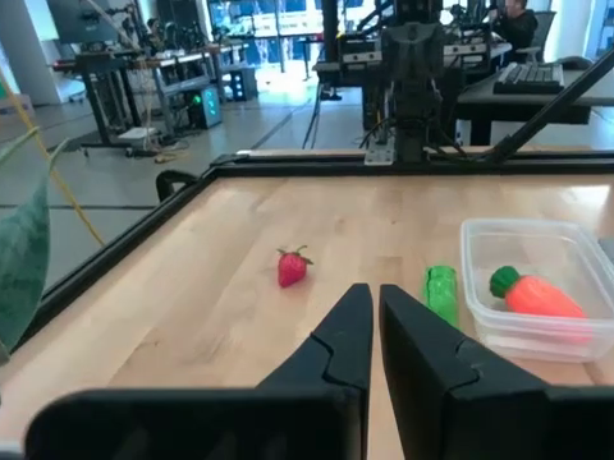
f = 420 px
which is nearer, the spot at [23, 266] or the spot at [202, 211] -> The spot at [23, 266]
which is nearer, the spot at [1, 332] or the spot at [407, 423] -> The spot at [407, 423]
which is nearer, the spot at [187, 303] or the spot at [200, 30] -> The spot at [187, 303]
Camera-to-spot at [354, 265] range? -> 47.6cm
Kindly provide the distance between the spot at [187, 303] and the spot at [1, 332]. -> 26.2cm
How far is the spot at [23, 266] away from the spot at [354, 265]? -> 34.1cm
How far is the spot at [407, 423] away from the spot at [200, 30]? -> 512.6cm
